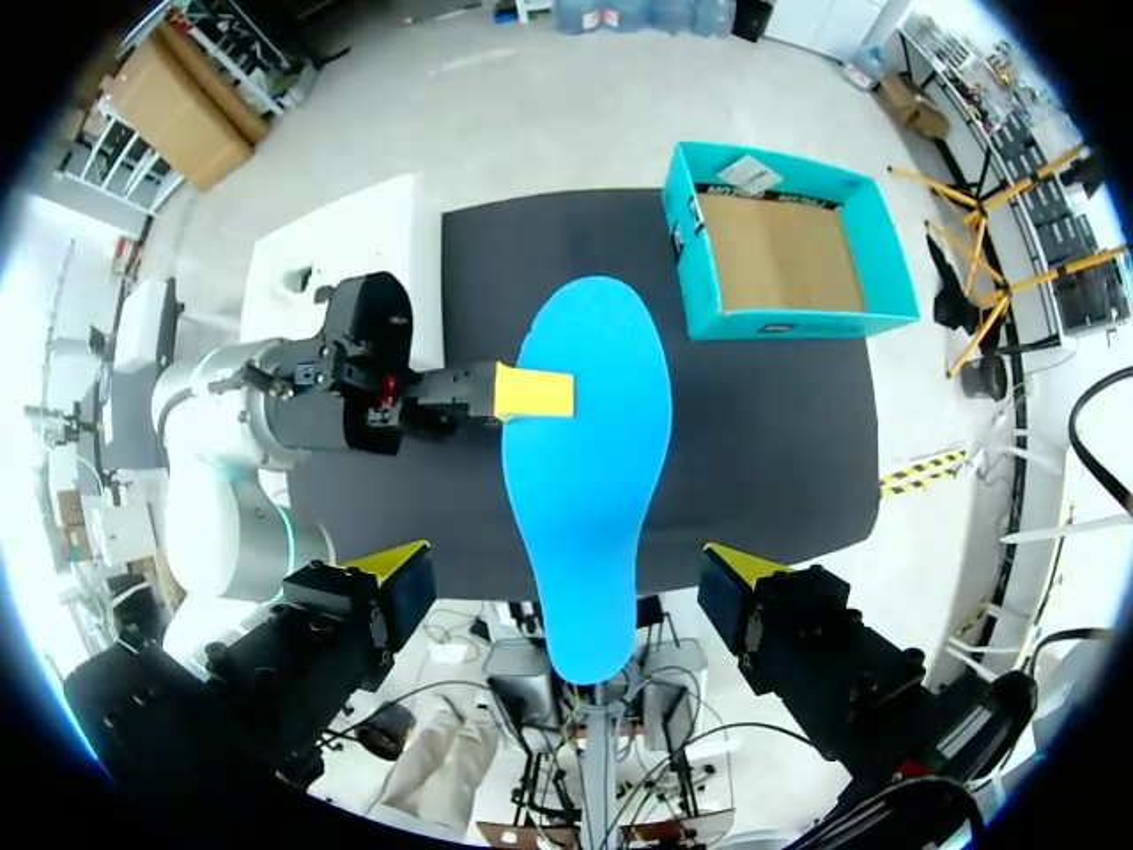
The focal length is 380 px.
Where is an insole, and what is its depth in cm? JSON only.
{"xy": [579, 473], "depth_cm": 18.3}
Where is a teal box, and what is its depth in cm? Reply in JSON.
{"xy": [808, 181], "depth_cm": 47.2}
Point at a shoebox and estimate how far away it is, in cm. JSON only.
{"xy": [785, 239], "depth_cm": 55.7}
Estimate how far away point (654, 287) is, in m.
0.580
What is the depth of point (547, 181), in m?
1.389
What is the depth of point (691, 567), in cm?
57.1
